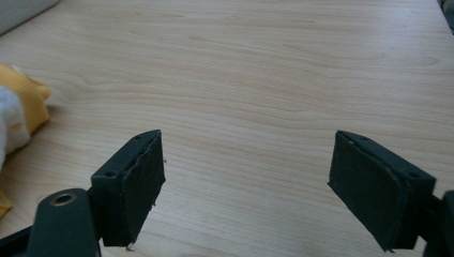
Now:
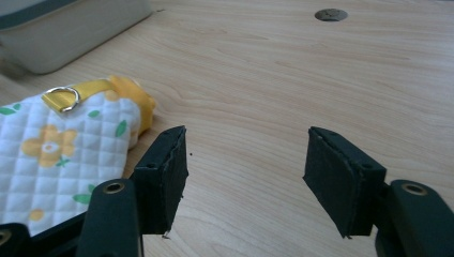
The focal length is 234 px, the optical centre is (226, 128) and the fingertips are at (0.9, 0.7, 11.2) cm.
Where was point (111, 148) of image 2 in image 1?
out of view
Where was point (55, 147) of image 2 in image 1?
out of view
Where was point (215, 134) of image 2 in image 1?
[123, 116]
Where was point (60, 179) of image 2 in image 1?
out of view
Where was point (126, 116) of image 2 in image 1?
[0, 106]
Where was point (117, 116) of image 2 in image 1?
out of view
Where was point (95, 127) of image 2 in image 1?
out of view
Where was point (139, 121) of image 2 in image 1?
[21, 111]
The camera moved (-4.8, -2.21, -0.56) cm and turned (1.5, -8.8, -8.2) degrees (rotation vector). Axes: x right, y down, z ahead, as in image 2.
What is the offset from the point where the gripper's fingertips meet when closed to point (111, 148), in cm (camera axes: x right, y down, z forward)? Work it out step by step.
Same point in image 1: out of view, so can't triangulate
Estimated depth ≈ 17.4 cm
Right of the camera = (x − centre x) × depth / focal length = (111 − 226) × 17.4 / 234 = -8.6 cm
Down from the camera = (y − centre y) × depth / focal length = (148 − 128) × 17.4 / 234 = 1.5 cm
From the fingertips = (right, down, depth) − fingertips = (-8.6, 1.5, 17.4) − (0.9, 0.7, 11.2) = (-9.5, 0.8, 6.2) cm
Between the fingers? no
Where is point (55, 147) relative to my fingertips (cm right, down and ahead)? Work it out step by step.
Same point in image 1: out of view, so can't triangulate
Estimated depth ≈ 15.8 cm
Right of the camera ≈ -11.7 cm
Down from the camera ≈ 1.3 cm
From the fingertips = (right, down, depth) − fingertips = (-11.7, 1.3, 15.8) − (0.9, 0.7, 11.2) = (-12.6, 0.6, 4.6) cm
Between the fingers? no
